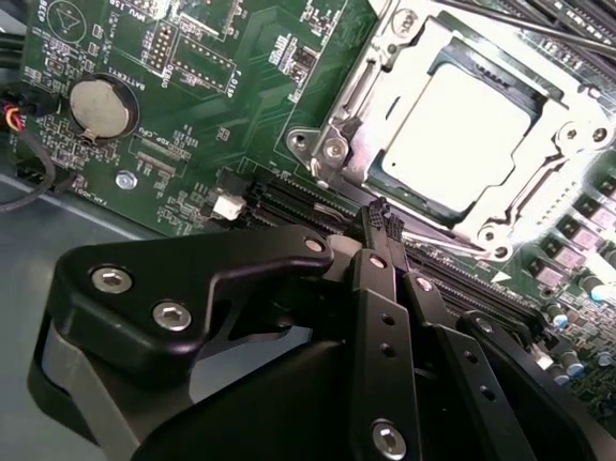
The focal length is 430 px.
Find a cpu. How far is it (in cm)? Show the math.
Position in the image: (455, 133)
Edges: (426, 197), (492, 88)
Apparent size = sqrt((492 - 426)^2 + (197 - 88)^2) = 127 px
Real size: about 4.3 cm
Depth = focal length * real size / apparent size = 430 * 4.3 / 127 = 14.6 cm
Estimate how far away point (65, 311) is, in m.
0.068
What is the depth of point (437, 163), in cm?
15.2
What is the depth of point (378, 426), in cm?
6.6
